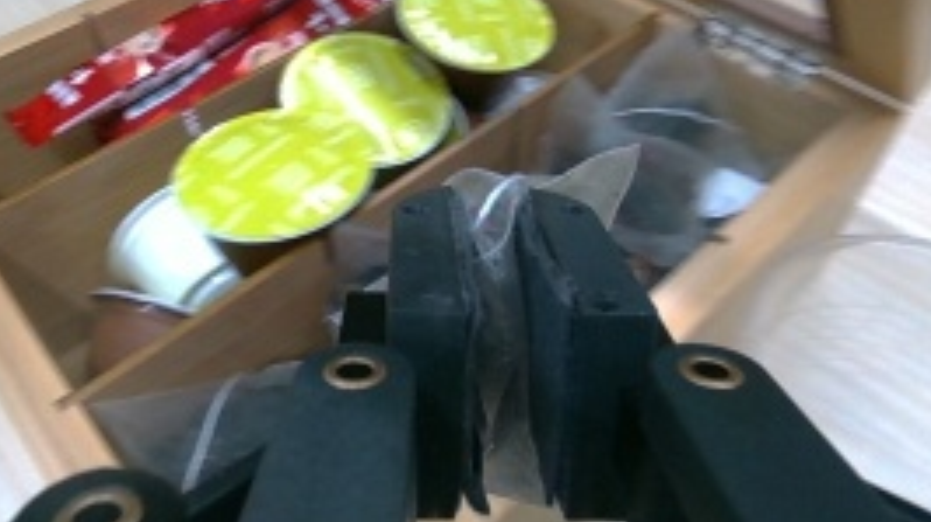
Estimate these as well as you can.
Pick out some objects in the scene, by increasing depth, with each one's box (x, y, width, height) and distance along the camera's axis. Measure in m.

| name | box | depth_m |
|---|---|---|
| yellow-green lidded cup | [172, 109, 202, 136] | 0.198 |
| white cup | [108, 189, 134, 123] | 0.222 |
| yellow-green lidded cup | [280, 32, 172, 136] | 0.240 |

